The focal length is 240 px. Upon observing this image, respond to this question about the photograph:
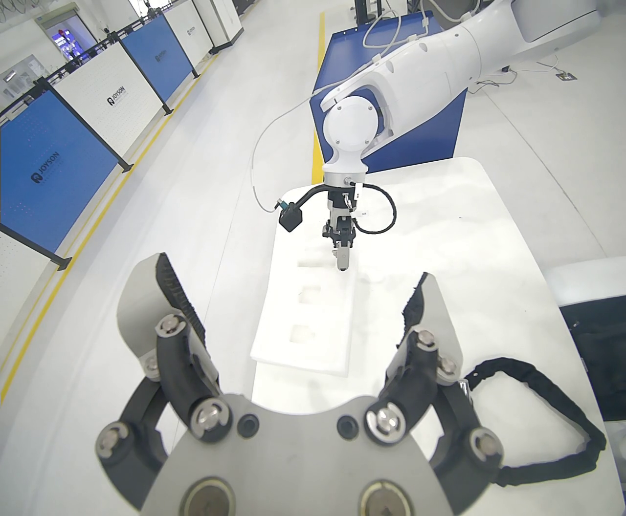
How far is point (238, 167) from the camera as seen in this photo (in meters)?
2.117

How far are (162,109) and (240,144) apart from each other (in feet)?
7.867

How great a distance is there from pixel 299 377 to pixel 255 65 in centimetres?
459.0

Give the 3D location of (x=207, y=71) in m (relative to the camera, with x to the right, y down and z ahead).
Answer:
(-1.756, -3.647, 4.272)

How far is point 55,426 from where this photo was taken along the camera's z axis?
4.098 feet

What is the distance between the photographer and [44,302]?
195.7cm

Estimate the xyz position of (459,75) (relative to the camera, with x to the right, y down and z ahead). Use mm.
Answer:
(230, -267, 312)

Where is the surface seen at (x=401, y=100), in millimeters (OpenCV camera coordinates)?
(148, -234, 328)

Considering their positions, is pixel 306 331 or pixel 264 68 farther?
pixel 264 68

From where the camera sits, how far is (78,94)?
90.79 inches

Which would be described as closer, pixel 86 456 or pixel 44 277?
pixel 86 456

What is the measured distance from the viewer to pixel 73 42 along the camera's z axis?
10.029ft

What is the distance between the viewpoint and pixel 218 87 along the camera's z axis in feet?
11.611

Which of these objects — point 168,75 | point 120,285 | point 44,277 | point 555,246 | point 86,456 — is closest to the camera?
point 555,246

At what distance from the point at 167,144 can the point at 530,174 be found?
3.626 metres

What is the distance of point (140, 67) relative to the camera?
3089 mm

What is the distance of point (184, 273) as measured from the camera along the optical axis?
5.252 ft

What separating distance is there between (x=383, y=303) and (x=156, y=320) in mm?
487

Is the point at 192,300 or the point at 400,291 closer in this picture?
the point at 400,291

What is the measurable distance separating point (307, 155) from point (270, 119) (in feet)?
2.901

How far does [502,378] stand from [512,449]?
105 mm

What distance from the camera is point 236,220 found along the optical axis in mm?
1732

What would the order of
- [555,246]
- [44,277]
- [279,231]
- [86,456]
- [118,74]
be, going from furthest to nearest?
[118,74], [44,277], [86,456], [555,246], [279,231]
